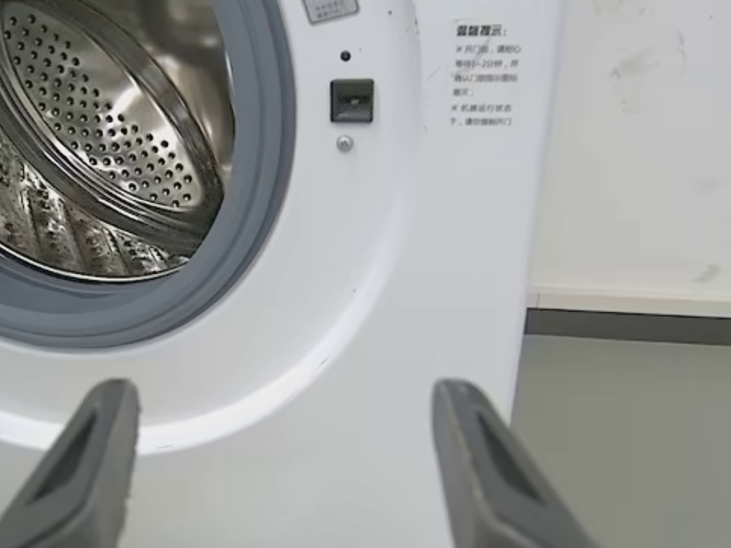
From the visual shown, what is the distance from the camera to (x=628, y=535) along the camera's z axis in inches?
30.28

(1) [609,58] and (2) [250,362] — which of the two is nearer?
(2) [250,362]

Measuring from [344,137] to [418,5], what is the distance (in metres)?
0.079

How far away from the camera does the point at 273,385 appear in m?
0.489

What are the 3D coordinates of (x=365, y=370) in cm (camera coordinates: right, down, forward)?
(-0.1, 5.9, 45.9)

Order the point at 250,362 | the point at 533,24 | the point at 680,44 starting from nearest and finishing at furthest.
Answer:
1. the point at 533,24
2. the point at 250,362
3. the point at 680,44

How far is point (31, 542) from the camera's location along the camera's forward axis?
0.077 metres

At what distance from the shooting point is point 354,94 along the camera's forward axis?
1.327 feet

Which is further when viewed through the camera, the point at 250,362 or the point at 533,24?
the point at 250,362

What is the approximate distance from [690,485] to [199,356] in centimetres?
60.5

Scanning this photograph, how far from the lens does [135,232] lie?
0.795 metres

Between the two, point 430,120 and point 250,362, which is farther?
point 250,362

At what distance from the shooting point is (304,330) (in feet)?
1.544

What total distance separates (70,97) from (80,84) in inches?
0.72

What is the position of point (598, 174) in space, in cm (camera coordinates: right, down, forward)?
(28.9, -12.3, 100.5)

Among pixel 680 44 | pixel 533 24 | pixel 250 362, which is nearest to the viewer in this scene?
pixel 533 24

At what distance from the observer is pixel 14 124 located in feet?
2.408

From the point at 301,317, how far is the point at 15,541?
391mm

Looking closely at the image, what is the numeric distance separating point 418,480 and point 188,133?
49.7 centimetres

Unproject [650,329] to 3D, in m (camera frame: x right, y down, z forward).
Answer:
(0.388, 0.078, 1.083)

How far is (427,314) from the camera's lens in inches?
17.13

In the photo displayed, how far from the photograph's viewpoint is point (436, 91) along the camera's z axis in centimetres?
38.0

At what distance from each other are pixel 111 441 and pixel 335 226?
0.350 m
